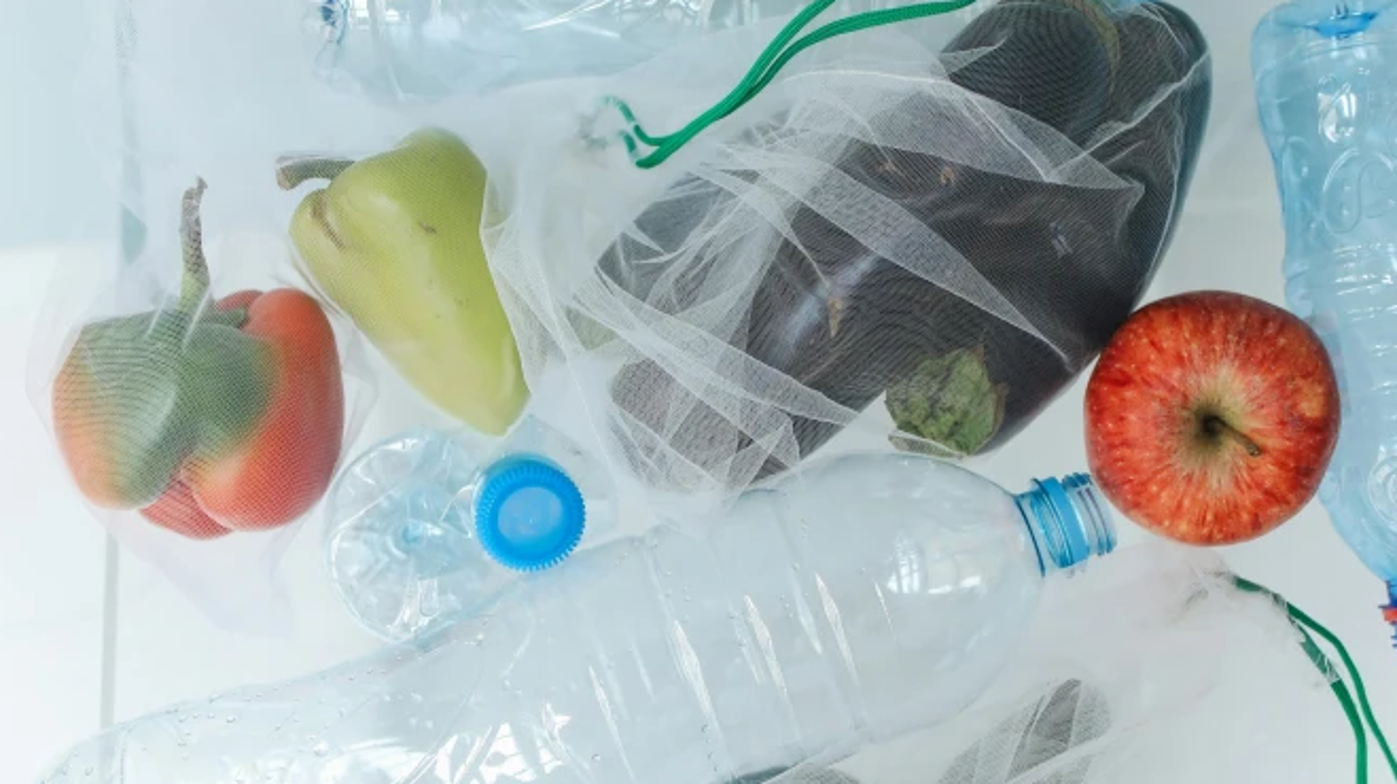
### camera to the red apple at <1211, 418> distance pls
No need to be exact.
0.55 metres

### Need depth of the transparent plastic bag at <846, 232> from the camera. No need to be exact.
0.55 metres

### Is the blue tinted plastic bottle at <1393, 289> less than 1 metre away from where the picture was taken?
yes

### how far apart the transparent plastic bag at <846, 232> and the red apple at <1211, 418>
No need to be exact.
0.11 metres

### What's the depth to the dark eggplant at <974, 212>? No need to be exact.
0.56 metres

### Range to the surface at <679, 236>? No need to be exact.
0.57 metres

### How far is the dark eggplant at <974, 212> located from the blue tinted plastic bottle at <1393, 289>? No need to be exact.
0.15 metres

